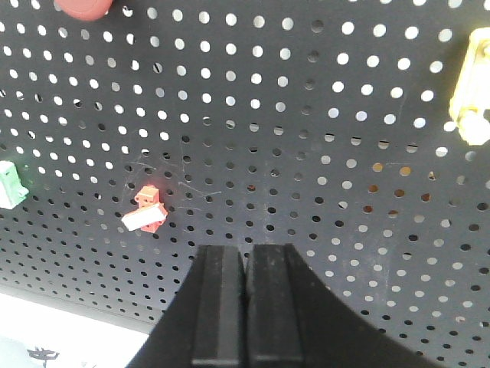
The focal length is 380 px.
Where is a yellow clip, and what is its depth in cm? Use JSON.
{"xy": [471, 87], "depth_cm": 18.6}
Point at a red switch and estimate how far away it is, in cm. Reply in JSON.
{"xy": [146, 211], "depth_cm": 28.3}
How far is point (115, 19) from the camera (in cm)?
23.5
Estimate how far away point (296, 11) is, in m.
0.206
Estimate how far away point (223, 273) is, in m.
0.093
